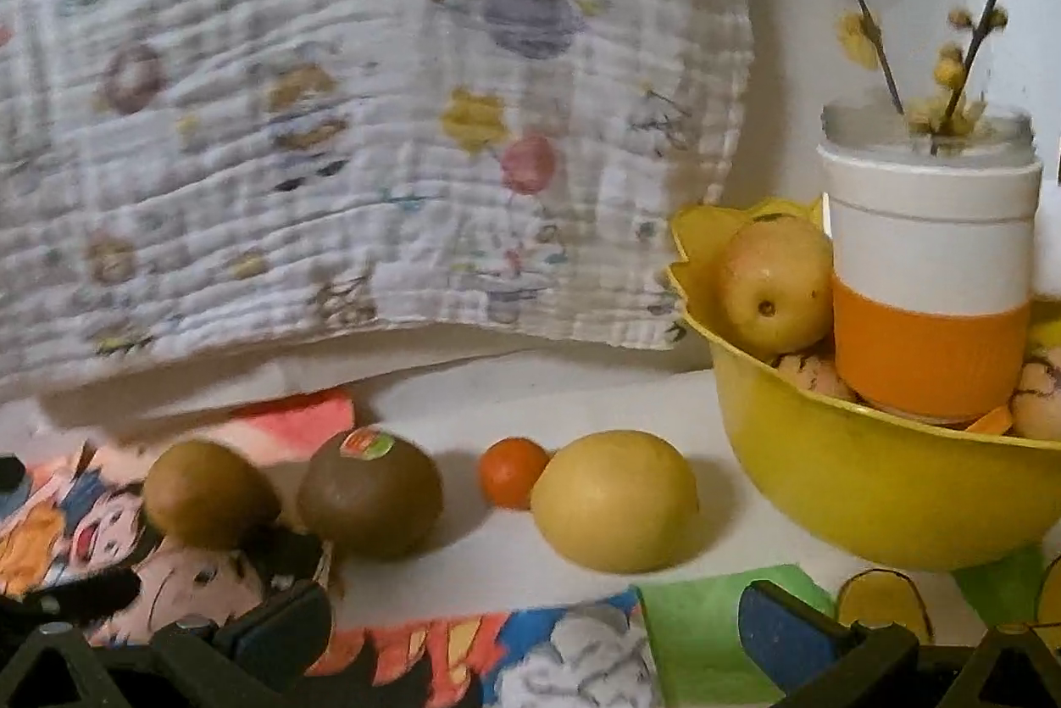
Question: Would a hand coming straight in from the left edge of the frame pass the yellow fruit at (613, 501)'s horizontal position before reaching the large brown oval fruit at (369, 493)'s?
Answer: no

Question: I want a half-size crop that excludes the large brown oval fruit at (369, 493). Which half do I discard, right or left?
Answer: left

